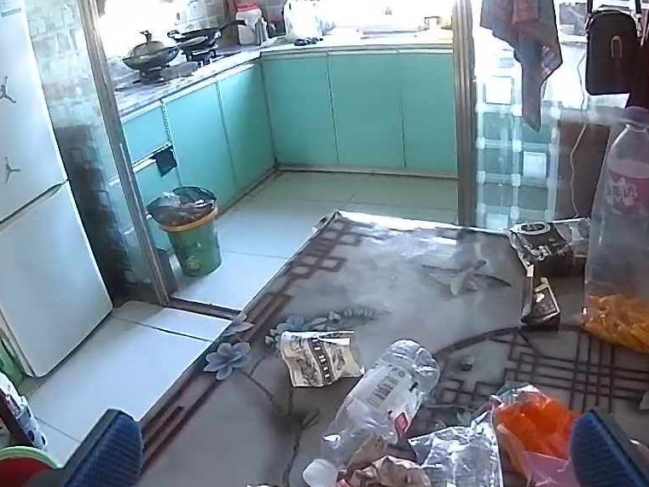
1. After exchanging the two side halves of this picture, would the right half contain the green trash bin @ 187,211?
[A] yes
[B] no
A
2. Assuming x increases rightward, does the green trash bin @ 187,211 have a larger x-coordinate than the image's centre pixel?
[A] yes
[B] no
B
